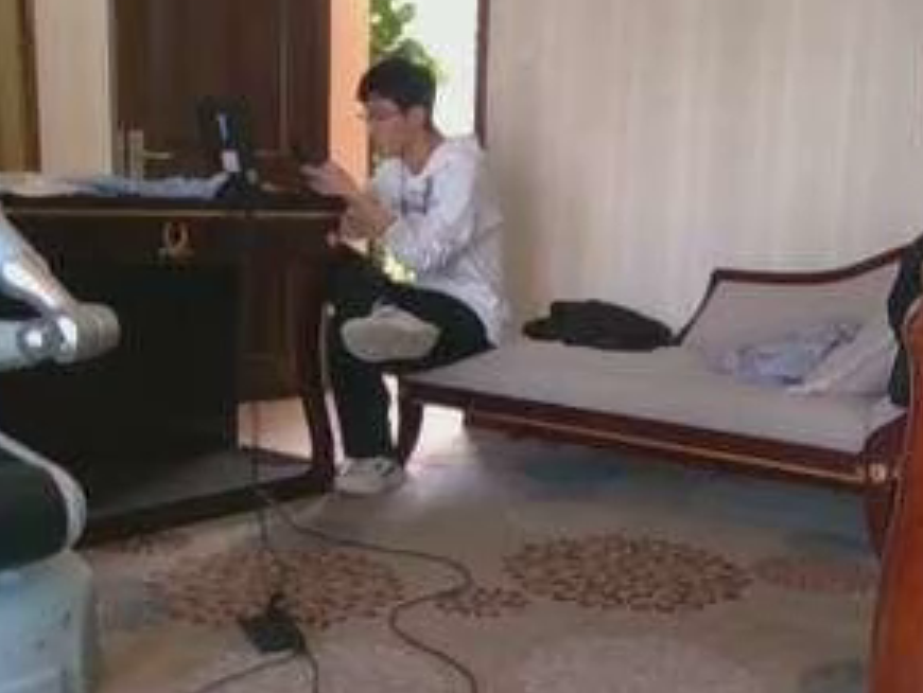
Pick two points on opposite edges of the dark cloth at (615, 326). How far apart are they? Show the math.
True span ≈ 42.8 cm
Edge pixels: (544, 316), (673, 335)
Span in pixels = √((673 − 544)² + (335 − 316)²) = 130 px
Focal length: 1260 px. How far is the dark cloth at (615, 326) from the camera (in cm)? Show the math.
Distance = focal length × true span / span in pixels = 1260 × 42.8 / 130 = 414.8 cm
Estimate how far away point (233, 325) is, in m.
3.33
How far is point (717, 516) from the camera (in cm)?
351.0
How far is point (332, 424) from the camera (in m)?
3.57
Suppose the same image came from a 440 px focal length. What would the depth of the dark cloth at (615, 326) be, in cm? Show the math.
Distance = focal length × true span / span in pixels = 440 × 42.8 / 130 = 144.9 cm
